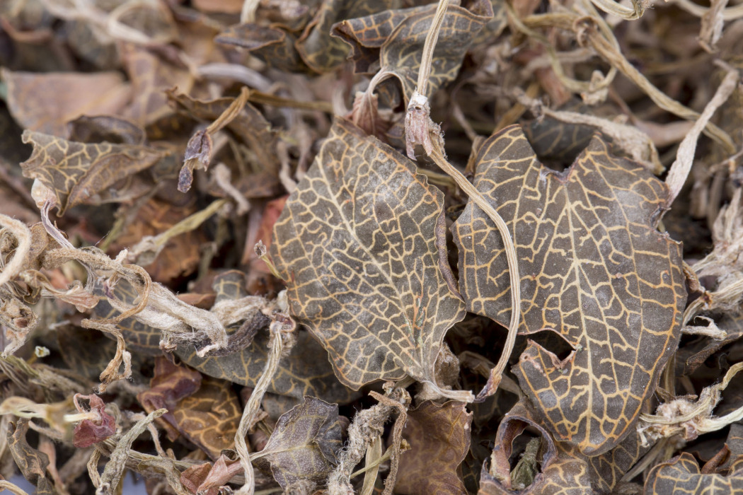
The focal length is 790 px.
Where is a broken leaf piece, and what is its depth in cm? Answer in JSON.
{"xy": [577, 282], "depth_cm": 6.2}
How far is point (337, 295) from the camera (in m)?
0.07
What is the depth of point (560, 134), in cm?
7.4
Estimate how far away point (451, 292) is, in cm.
6.3
